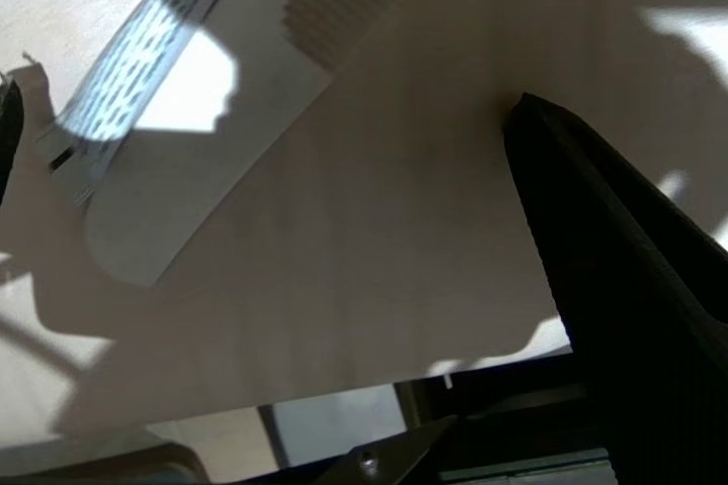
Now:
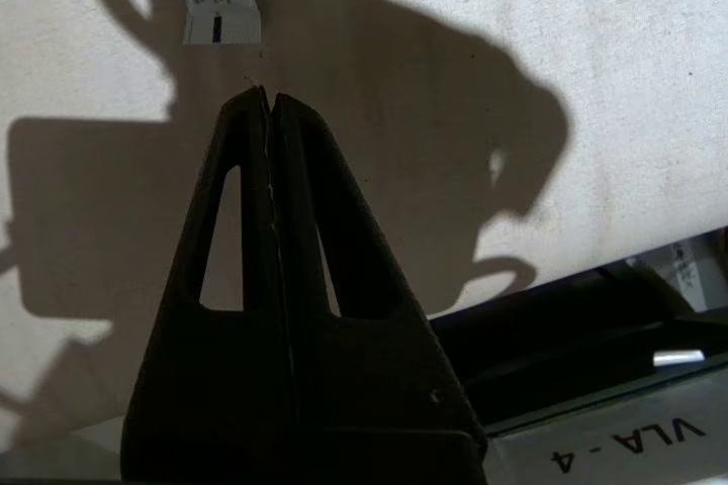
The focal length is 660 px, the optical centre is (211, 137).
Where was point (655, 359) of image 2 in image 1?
hidden
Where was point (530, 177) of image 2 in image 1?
hidden
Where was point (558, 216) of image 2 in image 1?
hidden
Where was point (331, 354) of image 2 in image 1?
on the gripper
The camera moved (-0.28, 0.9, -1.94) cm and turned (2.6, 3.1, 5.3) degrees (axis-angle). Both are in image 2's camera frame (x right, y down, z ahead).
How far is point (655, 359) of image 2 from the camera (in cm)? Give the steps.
In image 1: hidden, so can't triangulate
Estimated depth ≈ 30.4 cm
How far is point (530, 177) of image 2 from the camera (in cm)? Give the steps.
In image 1: hidden, so can't triangulate
Estimated depth ≈ 15.4 cm
